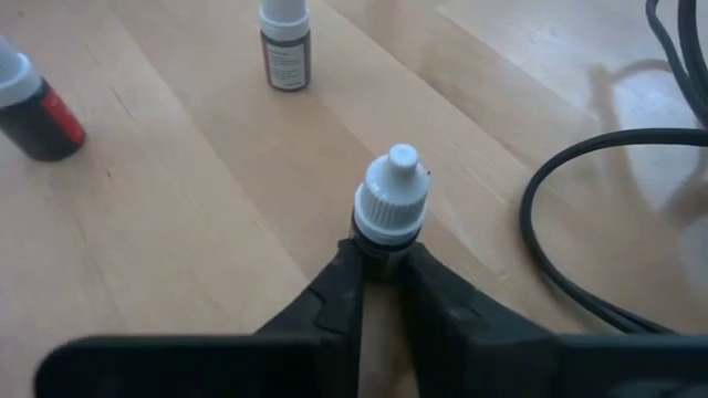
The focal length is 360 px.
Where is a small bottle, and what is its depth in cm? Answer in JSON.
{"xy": [285, 53], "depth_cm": 12.9}
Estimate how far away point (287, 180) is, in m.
0.118
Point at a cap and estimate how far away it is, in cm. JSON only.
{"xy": [392, 192], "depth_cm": 7.9}
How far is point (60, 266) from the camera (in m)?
0.097
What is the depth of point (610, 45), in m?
0.176
